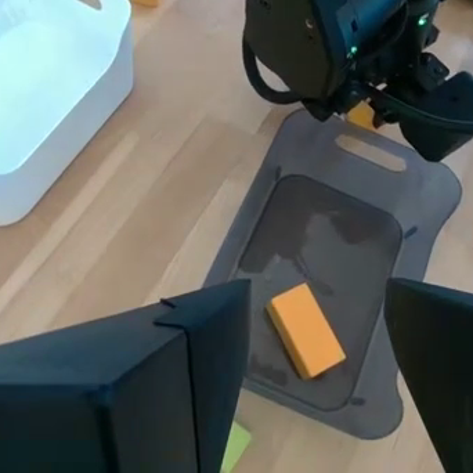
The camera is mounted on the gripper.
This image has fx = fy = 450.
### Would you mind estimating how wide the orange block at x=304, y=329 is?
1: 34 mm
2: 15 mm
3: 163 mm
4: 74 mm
1

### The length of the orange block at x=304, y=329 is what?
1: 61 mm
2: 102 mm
1

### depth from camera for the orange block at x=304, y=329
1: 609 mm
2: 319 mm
2

